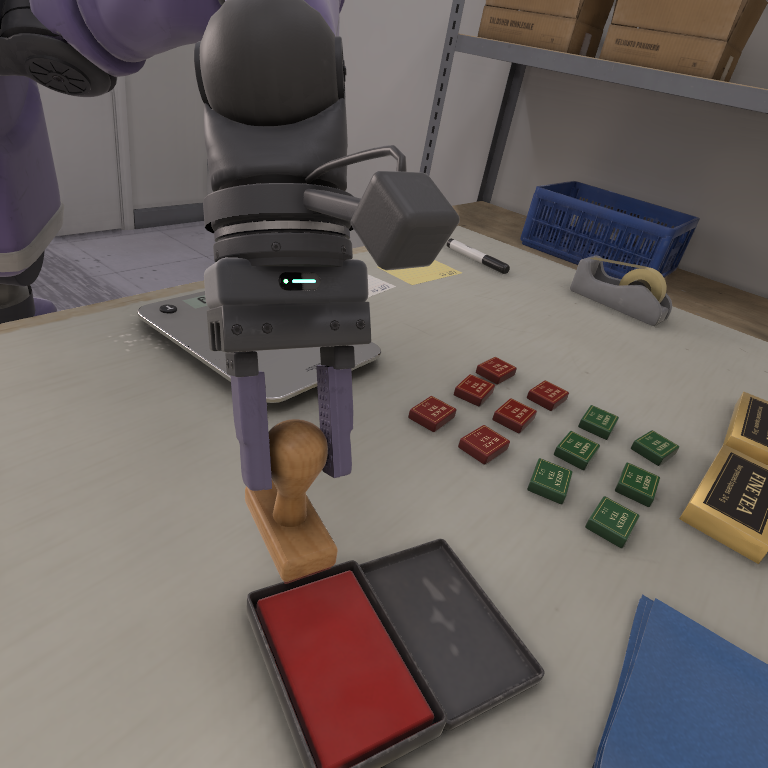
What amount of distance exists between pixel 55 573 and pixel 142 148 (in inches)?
115.00

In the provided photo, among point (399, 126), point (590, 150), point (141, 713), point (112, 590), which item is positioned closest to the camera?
point (141, 713)

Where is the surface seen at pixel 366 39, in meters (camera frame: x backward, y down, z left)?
(-2.219, -1.365, 0.069)

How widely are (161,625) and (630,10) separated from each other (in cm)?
156.9

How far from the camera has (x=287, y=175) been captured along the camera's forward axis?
23.4cm

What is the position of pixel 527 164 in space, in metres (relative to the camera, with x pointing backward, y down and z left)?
(-1.976, -0.774, -0.506)

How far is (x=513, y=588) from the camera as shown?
38.4 cm

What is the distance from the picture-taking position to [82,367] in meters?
0.52

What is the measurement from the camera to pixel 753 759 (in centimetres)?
30.7

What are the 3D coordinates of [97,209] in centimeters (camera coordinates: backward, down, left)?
(-273.2, -85.1, 139.8)

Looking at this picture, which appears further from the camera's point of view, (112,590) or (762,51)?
(762,51)

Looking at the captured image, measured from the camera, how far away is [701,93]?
1.24 meters

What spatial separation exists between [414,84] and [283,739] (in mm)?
2301

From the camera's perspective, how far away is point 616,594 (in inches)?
15.55

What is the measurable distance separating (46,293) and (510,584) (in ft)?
7.61

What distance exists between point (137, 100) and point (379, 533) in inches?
114.52

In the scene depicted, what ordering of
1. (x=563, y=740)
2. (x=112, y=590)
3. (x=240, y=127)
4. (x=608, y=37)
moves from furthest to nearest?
1. (x=608, y=37)
2. (x=112, y=590)
3. (x=563, y=740)
4. (x=240, y=127)

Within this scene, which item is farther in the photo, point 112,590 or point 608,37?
point 608,37

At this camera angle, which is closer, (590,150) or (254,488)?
(254,488)

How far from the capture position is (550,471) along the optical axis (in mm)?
485

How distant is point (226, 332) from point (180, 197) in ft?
10.36

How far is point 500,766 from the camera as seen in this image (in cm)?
28.6

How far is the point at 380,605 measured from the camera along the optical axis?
0.34m
